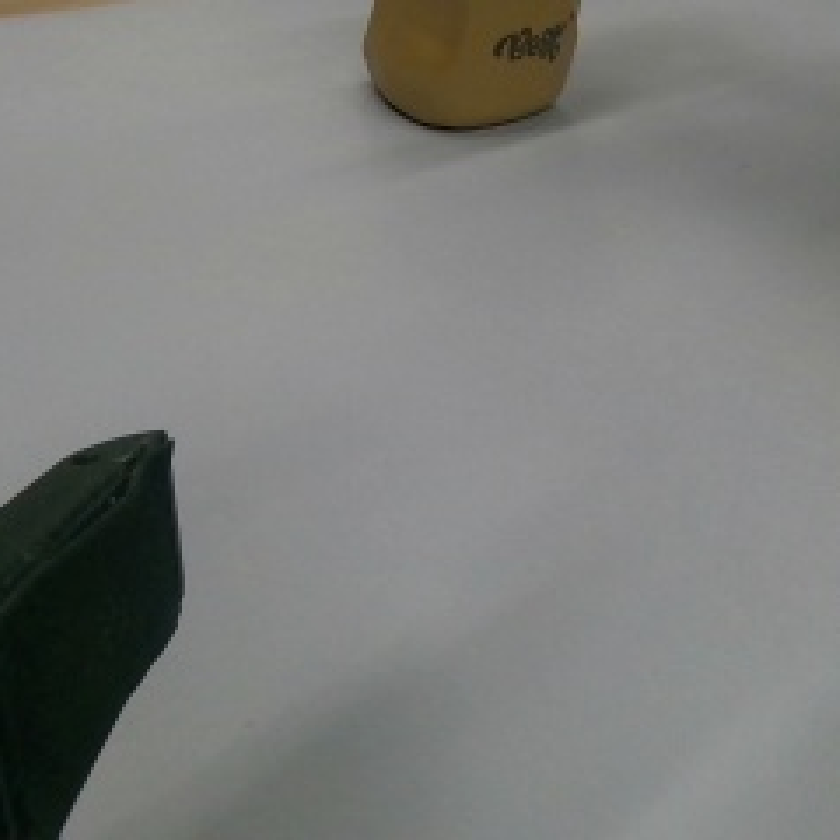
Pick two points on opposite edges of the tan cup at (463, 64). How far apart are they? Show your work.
True size ≈ 7.9 cm
Edge pixels: (369, 64), (568, 64)
Apparent size = 568 - 369 = 199 px
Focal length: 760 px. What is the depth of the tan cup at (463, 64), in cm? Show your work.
Depth = focal length * true size / apparent size = 760 * 7.9 / 199 = 30.2 cm
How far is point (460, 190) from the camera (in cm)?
26.9
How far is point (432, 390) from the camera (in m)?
0.198
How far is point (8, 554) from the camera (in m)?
0.065
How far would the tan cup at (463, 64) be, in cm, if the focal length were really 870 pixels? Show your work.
Depth = focal length * true size / apparent size = 870 * 7.9 / 199 = 34.5 cm
